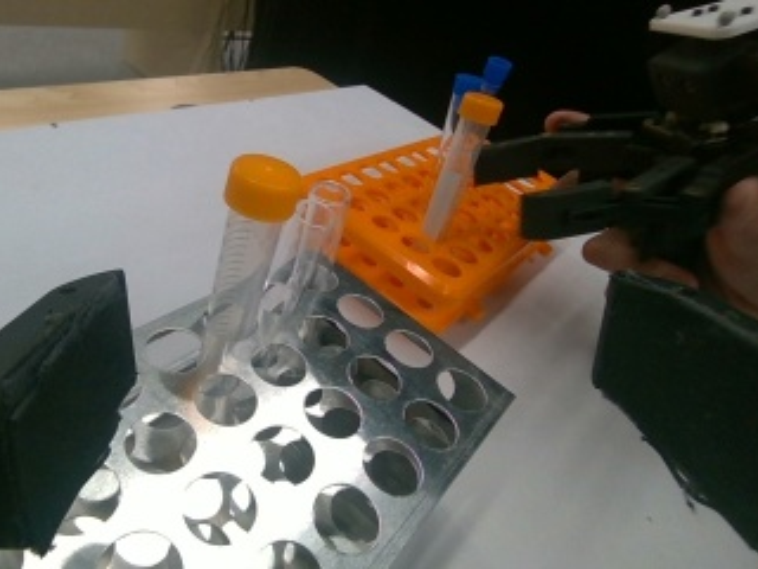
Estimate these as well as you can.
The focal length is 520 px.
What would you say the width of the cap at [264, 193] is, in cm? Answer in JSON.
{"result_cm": 2.1}

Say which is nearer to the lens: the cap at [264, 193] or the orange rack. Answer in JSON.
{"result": "cap"}

